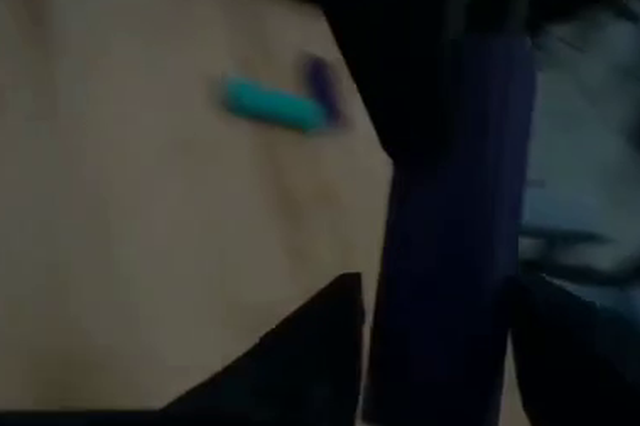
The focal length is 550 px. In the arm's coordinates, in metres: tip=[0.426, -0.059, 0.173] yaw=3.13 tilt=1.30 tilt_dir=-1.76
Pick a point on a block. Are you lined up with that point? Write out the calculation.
Block: pixel (450, 240)
Spot straight below the gripper: (437, 300)
Error right in the picture ≈ -0.006 m, ignoring height (the point only appears right of the landing spot because of the viewpoint)
Error up in the picture ≈ 0.003 m
Picture right, in the arm's axes = (cos(yaw), sin(yaw)) = (cos(3.13), sin(3.13)) = (-1.000, 0.012)
Picture up, in the arm's axes = (-sin(yaw), cos(yaw)) = (-0.012, -1.000)
Move = error right × picture right + error up × picture up = -0.006 × (-1.000, 0.012) + 0.003 × (-0.012, -1.000) = (0.006, -0.003) m
New position = tip + move = (0.426, -0.059) + (0.006, -0.003) = (0.432, -0.062) m
Distance to move = √(0.006² + (-0.003)²) = 0.007 m
Lined up (within 0.02 m)? 0.007 < 0.02, so yes
